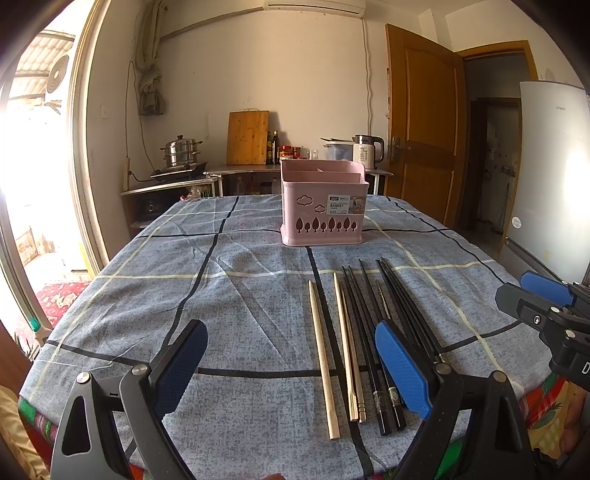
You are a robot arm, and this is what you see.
Is the kettle seen at (367, 147) farther from the camera than the cutting board seen at (247, 137)?
No.

Please compute the straight-line distance between the wooden door seen at (424, 126) and the table seen at (221, 295).
Best guess: 70.3 in.

Tell me the distance between pixel (318, 378) and the pink utensil basket seen at (323, 205).
The distance is about 10.8 in.

Please report how much more distance separates the camera from the wooden door seen at (424, 126) than from the table seen at (221, 295).
Approximately 39.2 in.

camera distance: the pink utensil basket seen at (323, 205) less than the steel pot seen at (181, 151)?
Yes.

Depth check: is pixel (343, 102) in front of pixel (252, 369) from the camera's point of view?
No.

